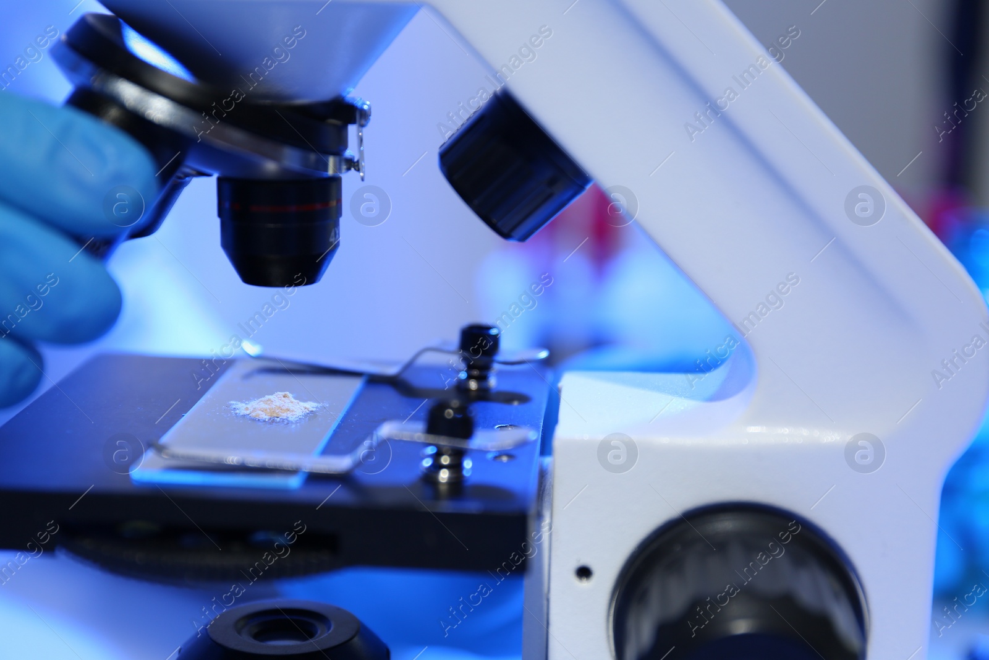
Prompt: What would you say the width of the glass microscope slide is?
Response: Approx. 2 centimeters

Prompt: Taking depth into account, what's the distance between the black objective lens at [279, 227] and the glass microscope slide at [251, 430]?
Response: Approx. 3 centimeters

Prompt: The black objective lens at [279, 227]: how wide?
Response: Approx. 2 centimeters

